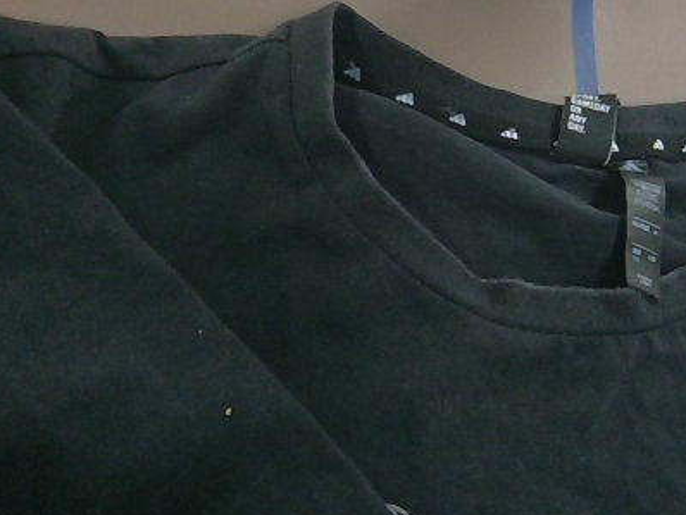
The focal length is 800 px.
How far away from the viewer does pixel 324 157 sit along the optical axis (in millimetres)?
255

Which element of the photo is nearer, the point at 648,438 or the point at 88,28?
the point at 648,438

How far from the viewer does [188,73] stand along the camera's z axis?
26.4cm

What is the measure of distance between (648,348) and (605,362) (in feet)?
0.056

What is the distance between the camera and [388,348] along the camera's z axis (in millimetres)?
239

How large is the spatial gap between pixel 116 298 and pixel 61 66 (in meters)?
0.087

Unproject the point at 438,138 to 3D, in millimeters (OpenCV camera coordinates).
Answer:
(33, -41, 271)

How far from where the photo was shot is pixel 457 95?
0.289 meters

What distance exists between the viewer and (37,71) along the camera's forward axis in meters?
0.249

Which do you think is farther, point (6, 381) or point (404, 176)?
point (404, 176)

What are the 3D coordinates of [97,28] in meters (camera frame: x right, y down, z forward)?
(-0.084, -0.078, 0.276)

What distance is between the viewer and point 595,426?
24.5 centimetres

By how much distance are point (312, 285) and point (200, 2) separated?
120 millimetres

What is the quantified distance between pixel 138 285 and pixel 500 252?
4.57 inches

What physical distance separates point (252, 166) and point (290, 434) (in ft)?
0.297

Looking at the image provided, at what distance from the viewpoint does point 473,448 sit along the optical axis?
23.4cm

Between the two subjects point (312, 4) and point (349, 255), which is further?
point (312, 4)

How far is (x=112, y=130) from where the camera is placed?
0.249 metres

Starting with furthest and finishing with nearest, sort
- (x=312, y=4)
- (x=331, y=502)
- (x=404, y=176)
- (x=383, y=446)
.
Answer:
1. (x=312, y=4)
2. (x=404, y=176)
3. (x=383, y=446)
4. (x=331, y=502)

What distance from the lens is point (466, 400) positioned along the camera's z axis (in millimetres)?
239

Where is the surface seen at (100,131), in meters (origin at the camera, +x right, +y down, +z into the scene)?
(-0.073, -0.038, 0.247)

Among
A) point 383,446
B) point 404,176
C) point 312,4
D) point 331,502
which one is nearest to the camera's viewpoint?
point 331,502

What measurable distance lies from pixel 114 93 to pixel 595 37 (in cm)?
19.6
